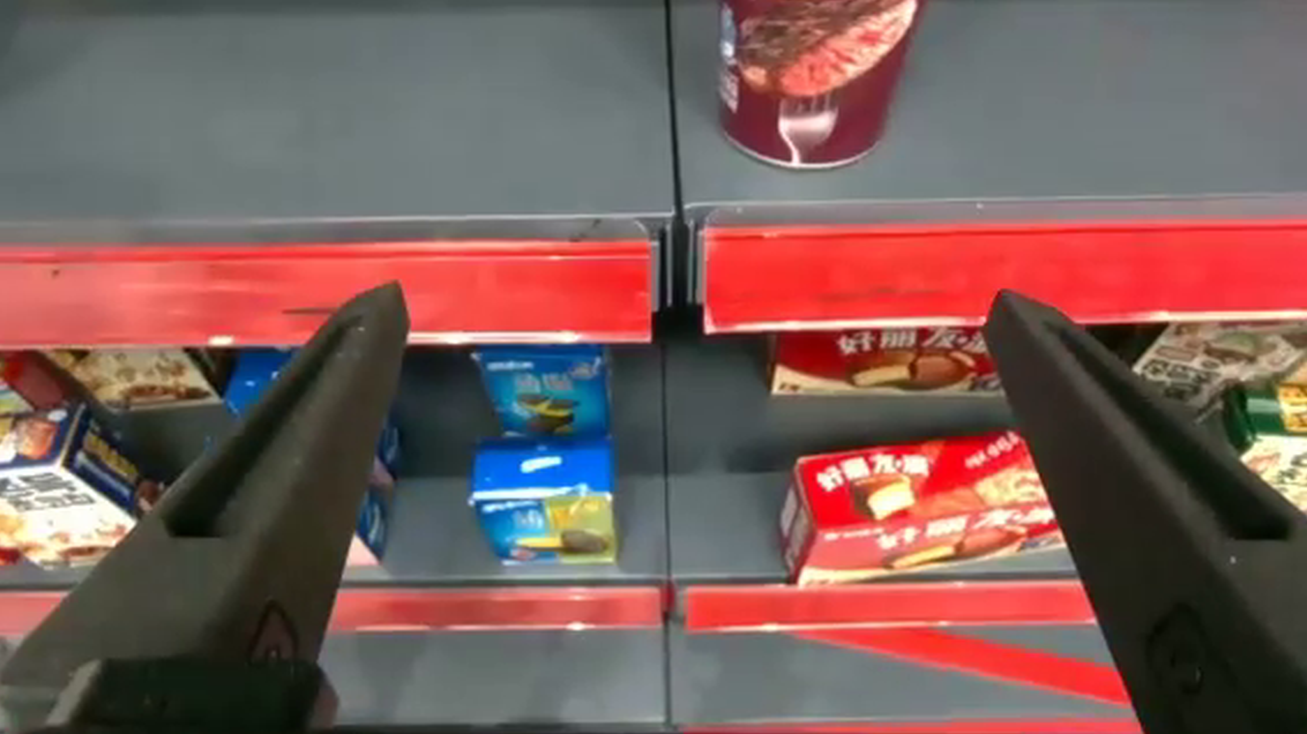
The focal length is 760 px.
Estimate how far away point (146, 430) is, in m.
0.621
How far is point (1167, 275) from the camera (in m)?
0.272
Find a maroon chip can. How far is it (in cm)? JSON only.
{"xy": [813, 24], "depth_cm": 23.9}
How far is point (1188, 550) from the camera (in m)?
0.079
